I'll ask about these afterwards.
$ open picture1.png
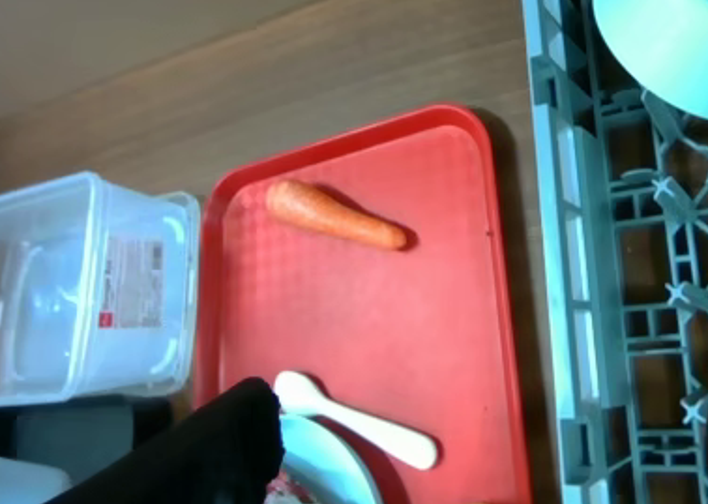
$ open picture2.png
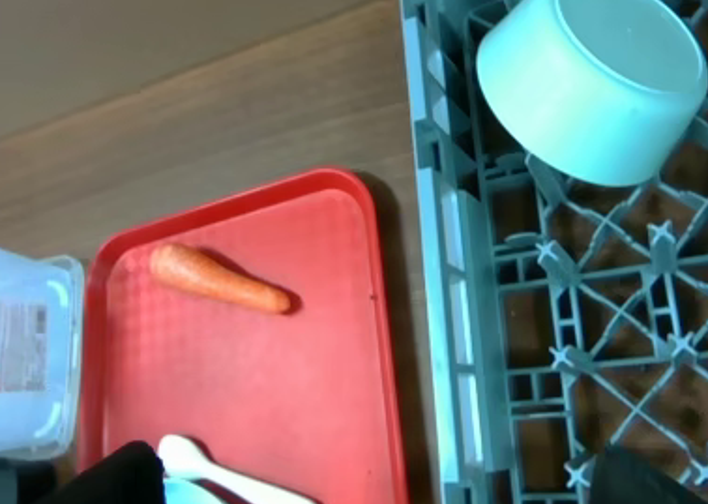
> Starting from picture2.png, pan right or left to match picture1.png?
left
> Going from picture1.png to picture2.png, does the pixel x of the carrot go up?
no
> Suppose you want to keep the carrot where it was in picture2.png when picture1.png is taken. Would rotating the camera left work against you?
yes
